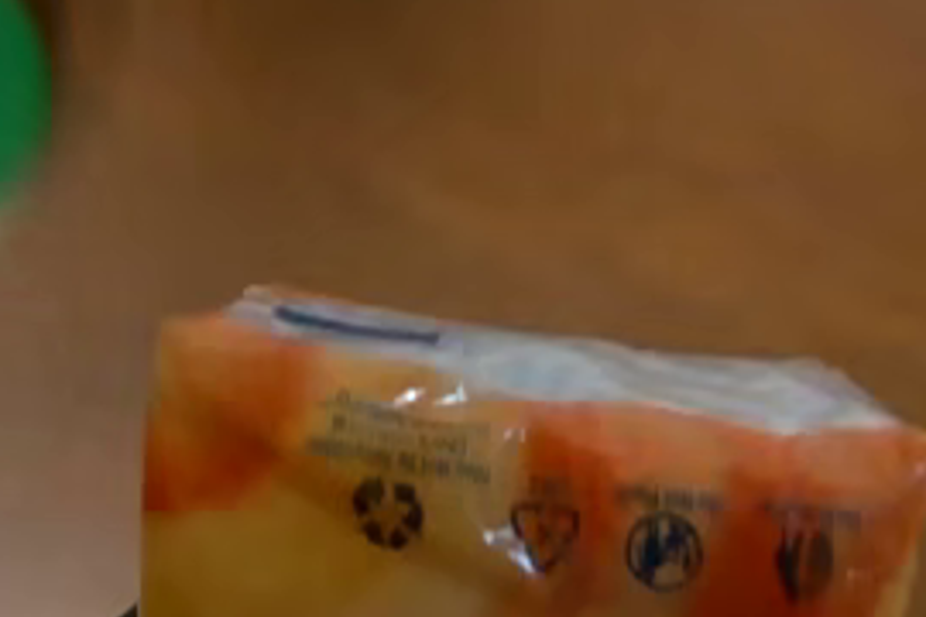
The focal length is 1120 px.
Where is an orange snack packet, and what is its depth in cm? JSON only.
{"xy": [526, 594], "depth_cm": 6.6}
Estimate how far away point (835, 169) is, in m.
0.410
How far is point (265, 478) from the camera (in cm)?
6.8
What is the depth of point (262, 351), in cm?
7.0
